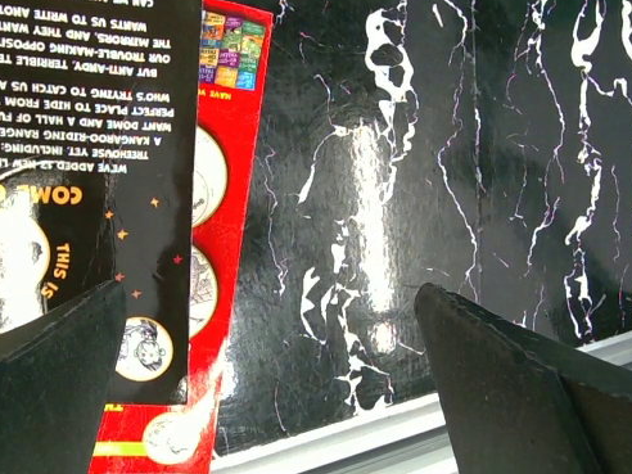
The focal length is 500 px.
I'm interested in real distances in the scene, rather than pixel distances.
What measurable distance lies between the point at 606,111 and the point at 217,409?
0.901 ft

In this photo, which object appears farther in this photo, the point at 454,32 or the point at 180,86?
the point at 454,32

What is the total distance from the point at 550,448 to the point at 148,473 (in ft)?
0.57

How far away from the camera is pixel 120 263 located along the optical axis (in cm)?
16.9

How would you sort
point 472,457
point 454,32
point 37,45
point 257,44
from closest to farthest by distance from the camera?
point 472,457, point 37,45, point 257,44, point 454,32

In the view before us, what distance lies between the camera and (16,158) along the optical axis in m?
0.15

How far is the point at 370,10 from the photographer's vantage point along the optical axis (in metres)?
0.23

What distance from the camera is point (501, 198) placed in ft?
0.93

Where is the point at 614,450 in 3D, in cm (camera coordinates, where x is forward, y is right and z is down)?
(7.0, 4.0, 2.9)

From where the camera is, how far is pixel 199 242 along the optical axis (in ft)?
0.65

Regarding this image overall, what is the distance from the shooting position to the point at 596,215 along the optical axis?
1.025 ft

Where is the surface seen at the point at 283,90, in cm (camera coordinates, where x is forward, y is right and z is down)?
(22.4, -1.5, -6.6)

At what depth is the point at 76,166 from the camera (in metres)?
0.16

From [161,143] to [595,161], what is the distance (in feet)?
0.85

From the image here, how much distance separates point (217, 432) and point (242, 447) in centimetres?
1.6

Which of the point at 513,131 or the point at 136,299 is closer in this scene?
the point at 136,299

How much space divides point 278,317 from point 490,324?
0.14 meters

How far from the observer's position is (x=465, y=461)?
0.393ft

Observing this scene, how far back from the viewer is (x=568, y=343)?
319 millimetres

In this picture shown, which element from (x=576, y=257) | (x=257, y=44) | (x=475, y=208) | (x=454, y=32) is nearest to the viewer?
(x=257, y=44)

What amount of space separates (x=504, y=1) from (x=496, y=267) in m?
0.14

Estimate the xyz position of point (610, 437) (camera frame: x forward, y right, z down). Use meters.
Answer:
(0.071, 0.040, 0.027)
